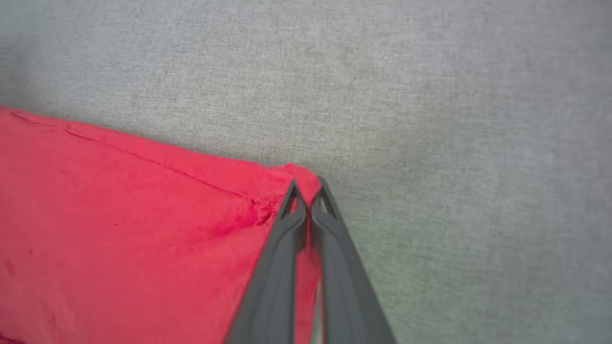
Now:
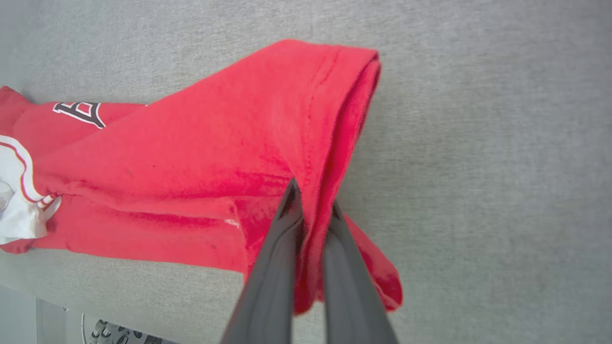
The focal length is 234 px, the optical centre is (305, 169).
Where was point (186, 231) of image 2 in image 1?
out of view
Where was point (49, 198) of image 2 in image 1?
out of view
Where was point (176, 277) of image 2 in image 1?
out of view
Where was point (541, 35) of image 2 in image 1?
out of view
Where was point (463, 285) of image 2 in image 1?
out of view
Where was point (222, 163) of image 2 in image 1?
out of view
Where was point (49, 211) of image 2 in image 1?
out of view
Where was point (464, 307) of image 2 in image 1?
out of view
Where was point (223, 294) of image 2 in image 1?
out of view
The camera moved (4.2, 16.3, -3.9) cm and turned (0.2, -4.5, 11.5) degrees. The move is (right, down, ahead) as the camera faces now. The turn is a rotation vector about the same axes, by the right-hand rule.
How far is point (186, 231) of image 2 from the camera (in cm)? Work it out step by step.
In image 1: out of view, so can't triangulate
Depth by eye ≈ 18.2 cm
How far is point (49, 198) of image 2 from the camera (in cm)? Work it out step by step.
In image 1: out of view, so can't triangulate
Depth by eye ≈ 22.9 cm
